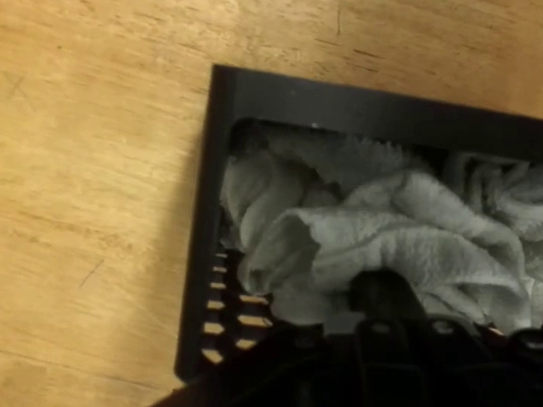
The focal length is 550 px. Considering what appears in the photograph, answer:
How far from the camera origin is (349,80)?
10.00 inches

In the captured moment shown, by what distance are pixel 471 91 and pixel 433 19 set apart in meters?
0.038

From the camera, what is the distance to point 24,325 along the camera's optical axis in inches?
10.61

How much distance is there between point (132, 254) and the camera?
0.870 ft

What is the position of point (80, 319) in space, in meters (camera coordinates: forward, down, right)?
(0.270, 0.058, -0.095)

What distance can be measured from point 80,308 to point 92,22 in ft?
0.438

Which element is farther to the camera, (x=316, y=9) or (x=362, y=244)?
(x=316, y=9)

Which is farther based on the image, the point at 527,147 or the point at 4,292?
the point at 4,292

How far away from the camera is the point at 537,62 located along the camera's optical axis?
25.6cm

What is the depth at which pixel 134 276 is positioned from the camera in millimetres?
267

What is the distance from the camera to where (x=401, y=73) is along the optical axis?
255 millimetres

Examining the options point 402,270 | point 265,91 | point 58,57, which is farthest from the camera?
point 58,57

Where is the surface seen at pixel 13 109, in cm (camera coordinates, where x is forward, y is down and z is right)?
(25.0, -4.2, -11.5)

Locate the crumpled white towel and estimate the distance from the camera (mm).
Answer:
(420, 245), 160 mm

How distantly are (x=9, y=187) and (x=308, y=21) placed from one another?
0.513ft

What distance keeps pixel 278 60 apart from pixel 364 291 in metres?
0.135

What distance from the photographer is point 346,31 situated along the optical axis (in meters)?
0.250

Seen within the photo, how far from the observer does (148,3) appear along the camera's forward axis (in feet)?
0.799
